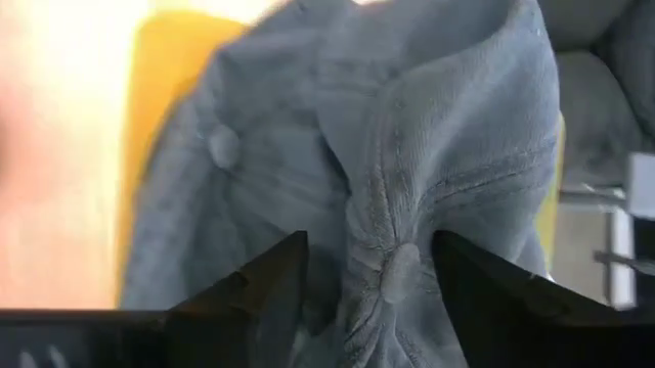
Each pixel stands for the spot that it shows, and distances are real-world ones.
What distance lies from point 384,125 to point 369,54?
29mm

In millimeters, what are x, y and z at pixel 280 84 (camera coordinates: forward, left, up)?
(128, 19, 40)

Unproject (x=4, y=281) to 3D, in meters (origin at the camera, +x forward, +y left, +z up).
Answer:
(0.166, 0.164, -0.048)

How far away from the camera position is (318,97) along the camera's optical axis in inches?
4.57

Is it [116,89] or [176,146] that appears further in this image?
[116,89]

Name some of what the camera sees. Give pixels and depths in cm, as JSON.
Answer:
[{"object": "fabric button", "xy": [402, 271], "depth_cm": 9.1}]

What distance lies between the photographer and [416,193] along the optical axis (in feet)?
0.288

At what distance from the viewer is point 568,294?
6.3 cm

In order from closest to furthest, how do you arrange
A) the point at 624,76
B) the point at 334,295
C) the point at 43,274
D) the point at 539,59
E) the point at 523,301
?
the point at 523,301 < the point at 539,59 < the point at 334,295 < the point at 43,274 < the point at 624,76

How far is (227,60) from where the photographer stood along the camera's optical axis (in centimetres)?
13.0

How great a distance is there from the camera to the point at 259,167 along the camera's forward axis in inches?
5.13

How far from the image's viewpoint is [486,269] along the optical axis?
0.075m

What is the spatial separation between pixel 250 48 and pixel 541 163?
0.107 meters

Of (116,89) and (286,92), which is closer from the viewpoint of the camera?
(286,92)

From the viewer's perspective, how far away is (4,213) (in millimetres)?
165

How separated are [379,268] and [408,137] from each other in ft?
0.119

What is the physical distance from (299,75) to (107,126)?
125mm

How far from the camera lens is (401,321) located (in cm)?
9.7
